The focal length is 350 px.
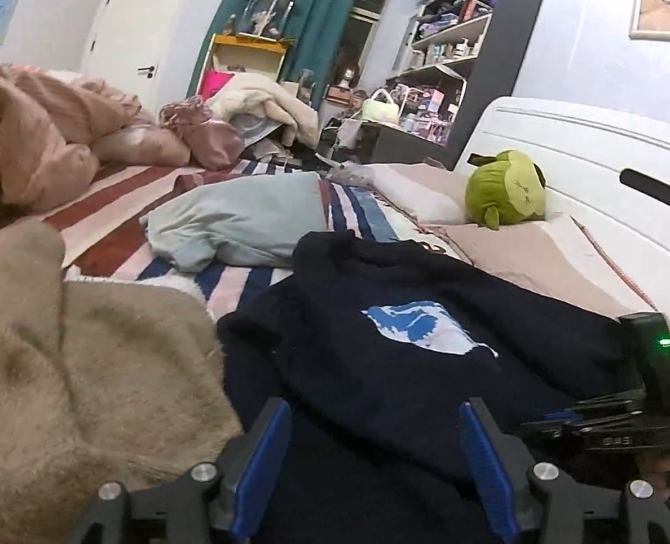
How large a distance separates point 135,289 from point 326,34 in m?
3.05

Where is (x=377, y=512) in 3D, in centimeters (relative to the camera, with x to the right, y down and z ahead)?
(2.1, 14.1, 16.6)

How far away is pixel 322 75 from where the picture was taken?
8.557ft

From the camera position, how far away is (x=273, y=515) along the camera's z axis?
15.7 centimetres

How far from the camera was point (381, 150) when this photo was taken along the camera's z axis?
1532 mm

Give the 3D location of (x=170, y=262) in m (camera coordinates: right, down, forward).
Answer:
(-0.221, -0.018, 0.424)

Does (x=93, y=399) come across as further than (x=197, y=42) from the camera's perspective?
No

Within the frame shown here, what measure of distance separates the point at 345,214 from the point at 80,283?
28.63 inches

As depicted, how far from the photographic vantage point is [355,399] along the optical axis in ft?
0.80

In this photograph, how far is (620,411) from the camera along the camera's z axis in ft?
0.69

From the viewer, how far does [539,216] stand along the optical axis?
0.88 meters

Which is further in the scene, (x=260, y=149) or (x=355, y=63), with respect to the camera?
(x=355, y=63)

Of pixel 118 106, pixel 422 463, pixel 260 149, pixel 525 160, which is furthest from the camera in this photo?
pixel 260 149

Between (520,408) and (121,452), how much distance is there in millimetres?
309

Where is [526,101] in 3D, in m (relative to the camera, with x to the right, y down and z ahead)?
(0.772, -0.754, 1.171)

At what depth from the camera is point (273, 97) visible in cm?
169.1

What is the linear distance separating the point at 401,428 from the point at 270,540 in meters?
0.12

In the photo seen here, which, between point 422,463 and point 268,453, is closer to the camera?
point 268,453

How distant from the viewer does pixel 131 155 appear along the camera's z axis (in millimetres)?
832

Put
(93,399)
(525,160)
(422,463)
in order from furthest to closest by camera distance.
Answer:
(525,160) > (422,463) > (93,399)

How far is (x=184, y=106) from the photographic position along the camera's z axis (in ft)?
2.93

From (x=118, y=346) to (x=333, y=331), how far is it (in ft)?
0.59

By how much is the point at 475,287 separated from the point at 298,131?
5.467 ft
